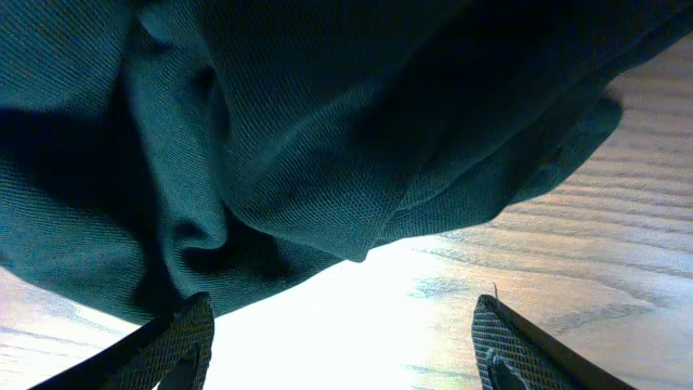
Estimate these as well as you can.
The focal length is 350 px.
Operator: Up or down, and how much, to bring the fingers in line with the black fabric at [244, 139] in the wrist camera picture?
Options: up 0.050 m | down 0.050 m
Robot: up 0.050 m
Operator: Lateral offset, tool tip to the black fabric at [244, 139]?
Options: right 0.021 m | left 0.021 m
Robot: left 0.021 m
